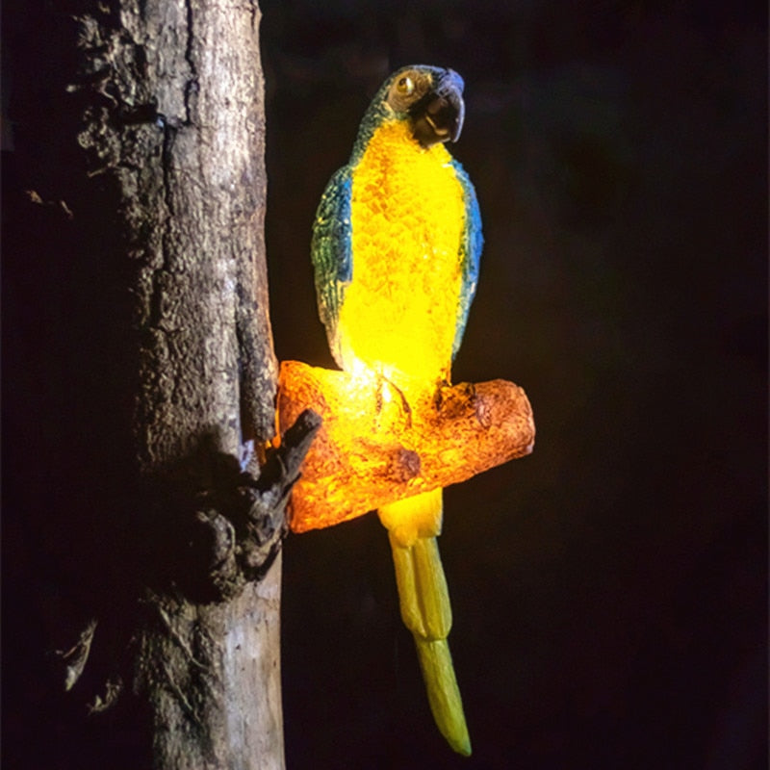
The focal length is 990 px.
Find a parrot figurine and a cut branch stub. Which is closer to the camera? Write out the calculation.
Parrot figurine: at (403, 311), depth ≈ 56.5 cm
Cut branch stub: at (394, 440), depth ≈ 50.8 cm
Compare the depths: 50.8 < 56.5
Closer to the camera: cut branch stub
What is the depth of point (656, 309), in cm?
72.7
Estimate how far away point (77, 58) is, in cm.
44.3
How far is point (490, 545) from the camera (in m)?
0.753
